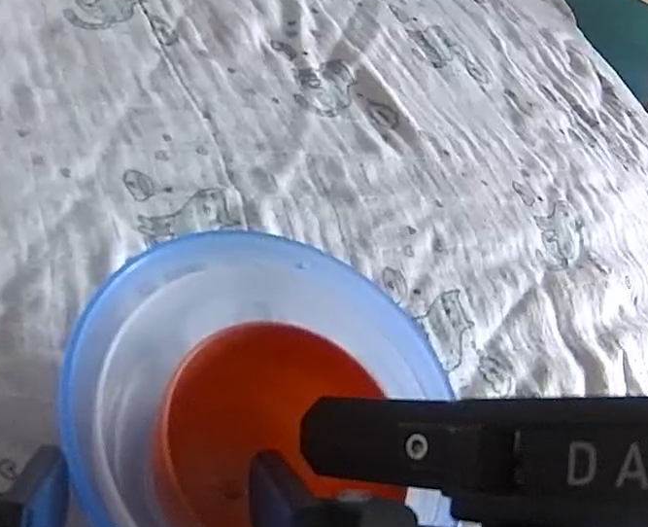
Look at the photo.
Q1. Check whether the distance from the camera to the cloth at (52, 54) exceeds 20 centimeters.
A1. yes

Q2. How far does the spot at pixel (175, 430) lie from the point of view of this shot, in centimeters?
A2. 14.2 centimeters

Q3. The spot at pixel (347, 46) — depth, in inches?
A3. 14.1 inches

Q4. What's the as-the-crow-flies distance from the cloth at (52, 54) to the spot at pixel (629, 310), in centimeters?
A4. 28.9 centimeters

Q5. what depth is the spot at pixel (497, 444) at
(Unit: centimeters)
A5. 9.9 centimeters

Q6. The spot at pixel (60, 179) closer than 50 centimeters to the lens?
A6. yes

